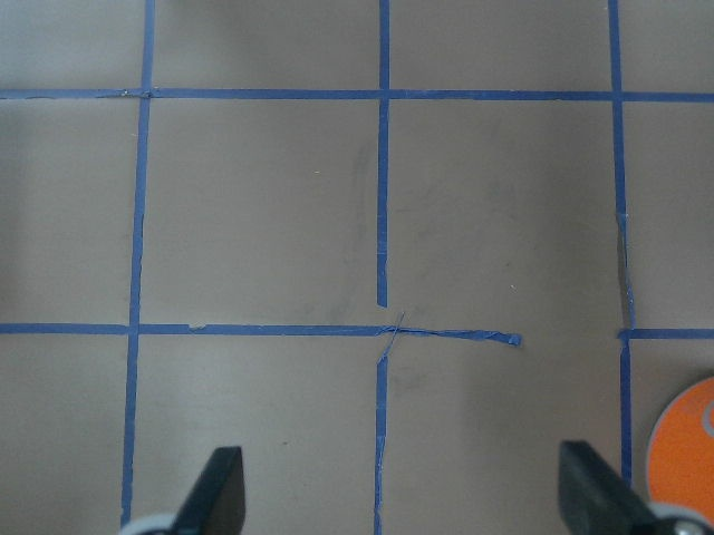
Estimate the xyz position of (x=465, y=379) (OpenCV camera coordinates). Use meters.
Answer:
(0.104, 0.109, 0.507)

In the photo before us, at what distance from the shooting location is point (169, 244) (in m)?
0.519

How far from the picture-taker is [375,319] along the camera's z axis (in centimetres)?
51.2

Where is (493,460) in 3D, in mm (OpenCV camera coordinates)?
(130, 187, 501)

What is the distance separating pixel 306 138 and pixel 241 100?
3.04 inches

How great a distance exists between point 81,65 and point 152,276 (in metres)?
0.232

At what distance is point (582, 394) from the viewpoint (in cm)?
50.4

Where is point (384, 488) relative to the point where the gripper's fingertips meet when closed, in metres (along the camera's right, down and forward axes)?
(0.012, 0.156, 0.340)

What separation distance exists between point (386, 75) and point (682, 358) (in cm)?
40.6

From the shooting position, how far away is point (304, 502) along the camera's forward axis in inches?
19.70

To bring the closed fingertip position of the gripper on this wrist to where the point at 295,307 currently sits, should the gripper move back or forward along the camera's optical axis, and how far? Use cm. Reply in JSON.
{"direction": "forward", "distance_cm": 35.3}

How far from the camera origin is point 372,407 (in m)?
0.506

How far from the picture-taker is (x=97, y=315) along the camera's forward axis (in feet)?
1.690

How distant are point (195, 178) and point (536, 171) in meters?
0.342

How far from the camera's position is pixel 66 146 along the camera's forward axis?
1.724 feet

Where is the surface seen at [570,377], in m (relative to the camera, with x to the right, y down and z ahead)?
(0.206, 0.107, 0.505)

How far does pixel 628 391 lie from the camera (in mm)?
503

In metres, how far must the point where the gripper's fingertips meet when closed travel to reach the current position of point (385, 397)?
0.353

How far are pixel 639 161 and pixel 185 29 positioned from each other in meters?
0.481

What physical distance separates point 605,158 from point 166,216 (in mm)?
443

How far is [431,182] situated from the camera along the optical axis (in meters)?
0.520

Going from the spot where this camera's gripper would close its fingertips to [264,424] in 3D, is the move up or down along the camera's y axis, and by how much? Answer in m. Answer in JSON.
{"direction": "down", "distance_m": 0.095}
